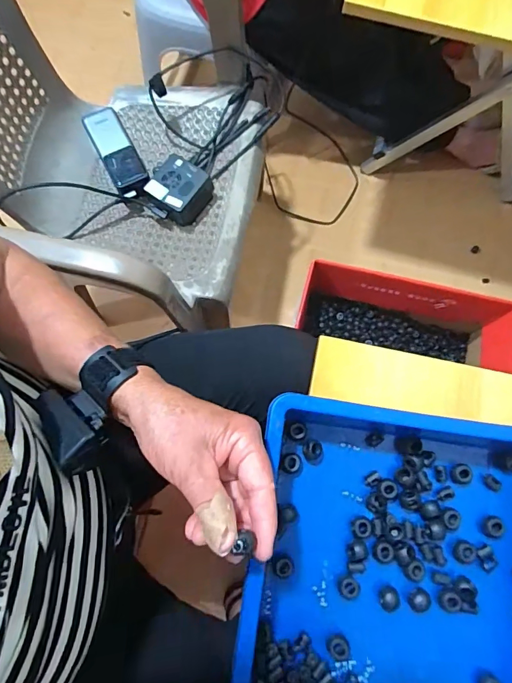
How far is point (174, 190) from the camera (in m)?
0.613
